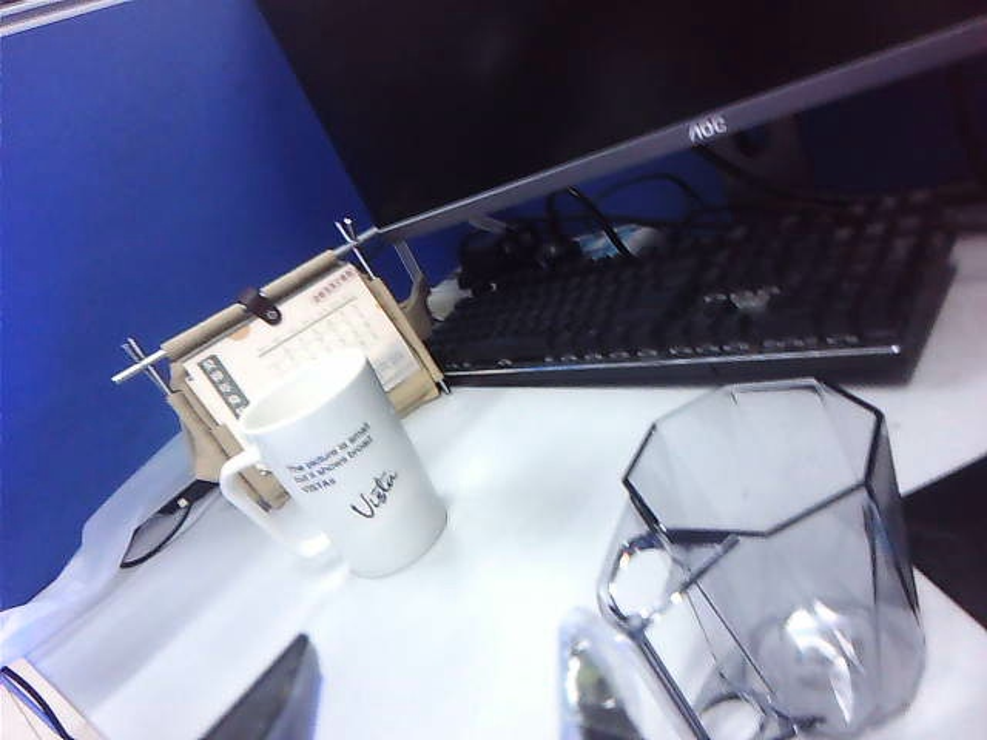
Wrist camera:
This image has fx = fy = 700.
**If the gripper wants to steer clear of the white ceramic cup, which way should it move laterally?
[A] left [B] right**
[B]

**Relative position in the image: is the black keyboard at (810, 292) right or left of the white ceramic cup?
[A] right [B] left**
[A]

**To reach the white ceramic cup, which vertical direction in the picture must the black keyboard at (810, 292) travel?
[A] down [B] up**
[A]

